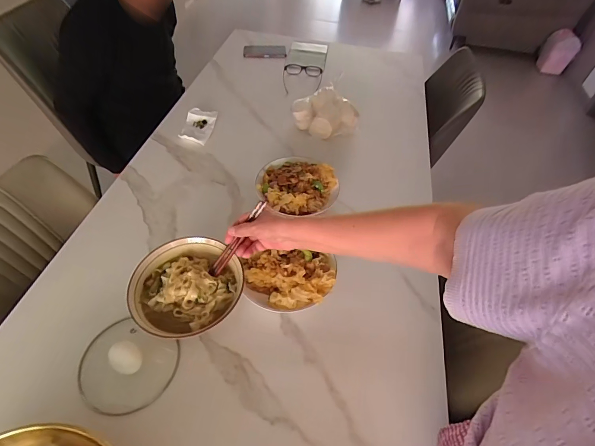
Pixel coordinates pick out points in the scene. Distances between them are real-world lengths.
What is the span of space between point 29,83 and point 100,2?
425mm

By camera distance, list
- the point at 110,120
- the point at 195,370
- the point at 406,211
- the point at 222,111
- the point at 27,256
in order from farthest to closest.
the point at 110,120 → the point at 222,111 → the point at 27,256 → the point at 195,370 → the point at 406,211

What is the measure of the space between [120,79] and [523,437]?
1327mm

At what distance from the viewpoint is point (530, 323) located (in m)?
0.257

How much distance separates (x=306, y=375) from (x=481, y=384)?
0.981ft

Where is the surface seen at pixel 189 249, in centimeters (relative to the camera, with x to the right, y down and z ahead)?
(-20.6, 5.0, 63.9)

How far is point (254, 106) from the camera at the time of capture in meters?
1.073

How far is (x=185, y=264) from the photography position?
0.621 metres

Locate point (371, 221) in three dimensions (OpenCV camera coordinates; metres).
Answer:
(0.103, -0.003, 0.467)

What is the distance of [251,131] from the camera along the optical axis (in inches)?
40.54

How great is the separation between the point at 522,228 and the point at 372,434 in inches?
16.48

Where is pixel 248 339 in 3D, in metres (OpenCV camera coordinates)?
(-0.087, 0.209, 0.605)

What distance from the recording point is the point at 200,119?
1007 mm

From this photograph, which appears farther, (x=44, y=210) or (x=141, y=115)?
(x=141, y=115)

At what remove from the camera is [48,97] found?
1200 mm

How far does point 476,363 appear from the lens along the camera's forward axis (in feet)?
1.966

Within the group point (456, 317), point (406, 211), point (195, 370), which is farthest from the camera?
point (195, 370)

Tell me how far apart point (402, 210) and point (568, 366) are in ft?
0.848

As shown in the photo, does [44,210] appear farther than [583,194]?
Yes

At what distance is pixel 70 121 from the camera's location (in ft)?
3.795

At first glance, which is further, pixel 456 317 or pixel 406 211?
pixel 406 211

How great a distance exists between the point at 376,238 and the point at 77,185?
0.710 metres

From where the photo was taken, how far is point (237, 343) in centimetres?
59.9
